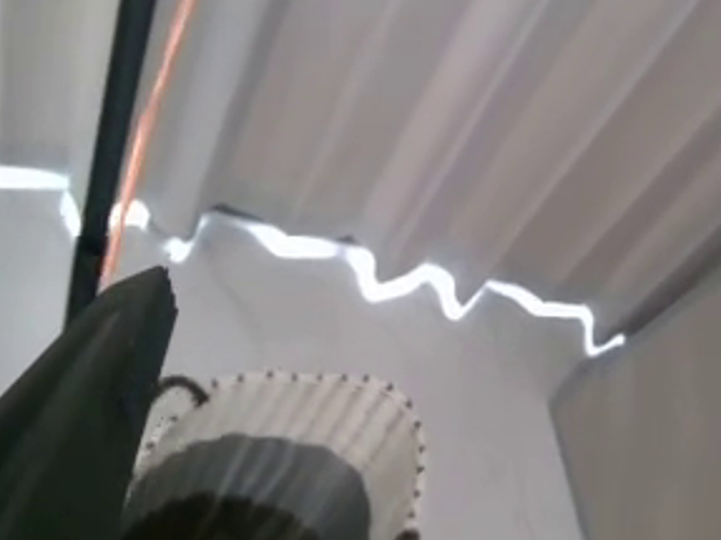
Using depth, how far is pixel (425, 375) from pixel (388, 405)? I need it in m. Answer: 0.60 meters.
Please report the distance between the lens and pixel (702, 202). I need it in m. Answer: 1.59 meters.
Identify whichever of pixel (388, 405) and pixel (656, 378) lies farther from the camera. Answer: Pixel (656, 378).
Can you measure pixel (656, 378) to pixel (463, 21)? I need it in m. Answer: 0.75 meters.
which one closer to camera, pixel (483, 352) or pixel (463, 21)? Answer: Pixel (463, 21).
